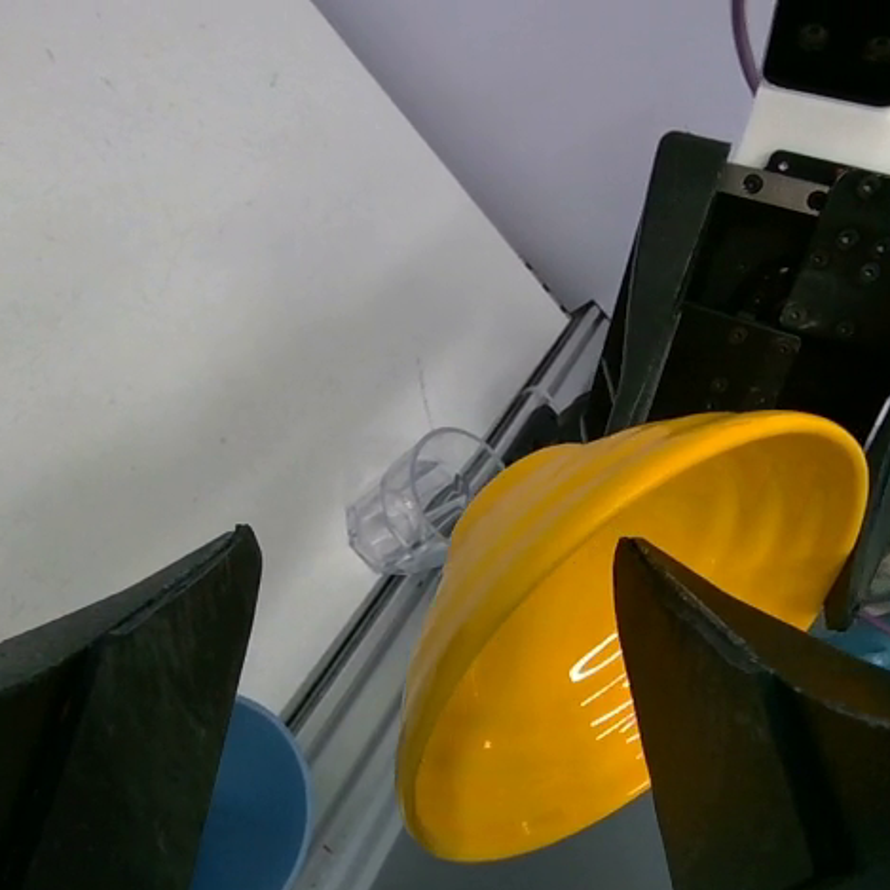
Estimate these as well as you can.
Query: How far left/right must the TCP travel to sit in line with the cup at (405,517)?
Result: For the cup at (405,517): 3.3 centimeters to the left.
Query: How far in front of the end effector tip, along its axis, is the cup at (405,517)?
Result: 18.7 centimeters in the pointing direction.
